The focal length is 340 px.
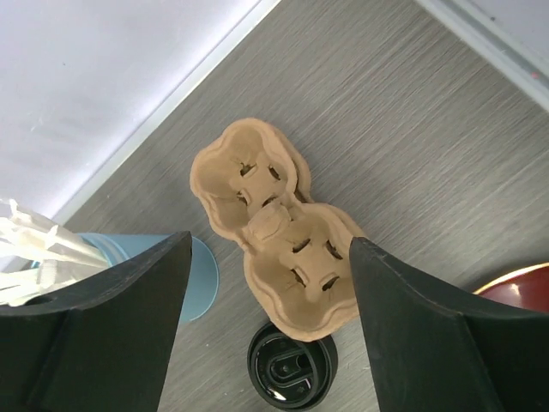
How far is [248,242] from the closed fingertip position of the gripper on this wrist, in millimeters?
168

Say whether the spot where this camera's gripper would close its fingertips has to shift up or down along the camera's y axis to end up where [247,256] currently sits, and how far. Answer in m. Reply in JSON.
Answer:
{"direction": "down", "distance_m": 0.028}

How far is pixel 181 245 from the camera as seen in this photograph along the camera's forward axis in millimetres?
137

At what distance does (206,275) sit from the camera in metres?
0.381

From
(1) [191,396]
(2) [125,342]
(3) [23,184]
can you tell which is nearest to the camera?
(2) [125,342]

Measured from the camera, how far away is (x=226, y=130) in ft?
1.089

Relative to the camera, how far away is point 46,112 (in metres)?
0.380

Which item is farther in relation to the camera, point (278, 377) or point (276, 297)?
point (278, 377)

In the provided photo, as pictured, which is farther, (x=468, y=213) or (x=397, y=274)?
(x=468, y=213)

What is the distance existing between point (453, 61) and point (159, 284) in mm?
356

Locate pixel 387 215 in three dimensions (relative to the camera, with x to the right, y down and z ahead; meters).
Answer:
(0.114, 0.010, 0.342)

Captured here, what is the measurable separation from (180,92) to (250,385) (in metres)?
0.370

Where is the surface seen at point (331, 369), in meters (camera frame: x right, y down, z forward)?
(0.053, 0.155, 0.316)

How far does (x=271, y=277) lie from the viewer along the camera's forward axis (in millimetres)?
311

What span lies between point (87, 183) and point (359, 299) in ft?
1.539

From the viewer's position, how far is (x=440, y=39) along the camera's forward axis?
13.41 inches

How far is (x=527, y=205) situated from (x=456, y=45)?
171 mm

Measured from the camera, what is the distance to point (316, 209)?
0.285 m

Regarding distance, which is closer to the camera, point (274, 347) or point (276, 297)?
point (276, 297)

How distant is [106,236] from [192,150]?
17.5cm

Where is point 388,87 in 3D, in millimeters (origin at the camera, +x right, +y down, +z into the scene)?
(119, -125, 354)

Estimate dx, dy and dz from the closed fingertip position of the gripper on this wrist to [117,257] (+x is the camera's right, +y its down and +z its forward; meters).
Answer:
(-0.123, 0.023, 0.115)

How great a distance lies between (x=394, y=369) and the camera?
0.320 ft

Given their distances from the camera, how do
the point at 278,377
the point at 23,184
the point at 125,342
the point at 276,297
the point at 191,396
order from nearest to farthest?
the point at 125,342 < the point at 276,297 < the point at 278,377 < the point at 191,396 < the point at 23,184

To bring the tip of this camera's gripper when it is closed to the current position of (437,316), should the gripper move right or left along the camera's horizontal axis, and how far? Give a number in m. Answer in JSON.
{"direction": "right", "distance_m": 0.037}

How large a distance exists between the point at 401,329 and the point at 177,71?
0.440 m

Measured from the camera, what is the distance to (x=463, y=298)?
82mm
